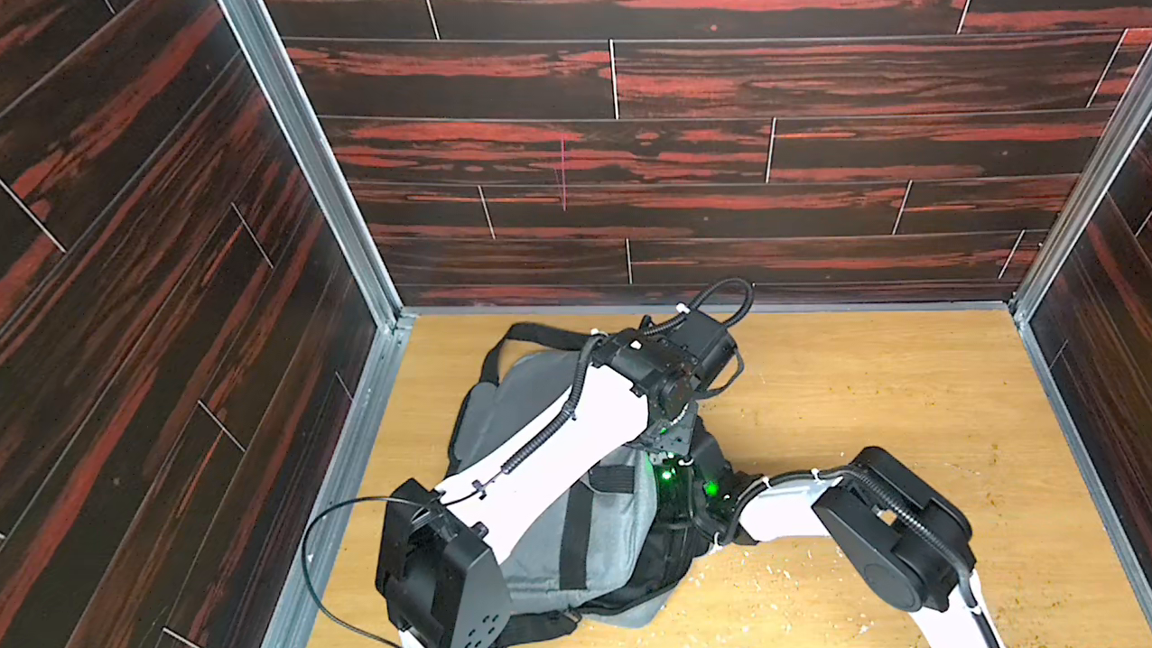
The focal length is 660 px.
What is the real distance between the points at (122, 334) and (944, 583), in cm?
83.0
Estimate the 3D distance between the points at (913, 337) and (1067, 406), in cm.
28.0
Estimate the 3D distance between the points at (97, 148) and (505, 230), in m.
0.548
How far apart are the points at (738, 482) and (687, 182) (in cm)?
47.8
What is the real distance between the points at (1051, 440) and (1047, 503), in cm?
11.5
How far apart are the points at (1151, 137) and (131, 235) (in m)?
1.268
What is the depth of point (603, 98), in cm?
92.0
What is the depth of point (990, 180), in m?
1.041
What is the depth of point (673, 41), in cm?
86.0
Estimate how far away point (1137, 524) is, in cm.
96.7
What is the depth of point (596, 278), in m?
1.190
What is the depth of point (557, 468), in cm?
51.2
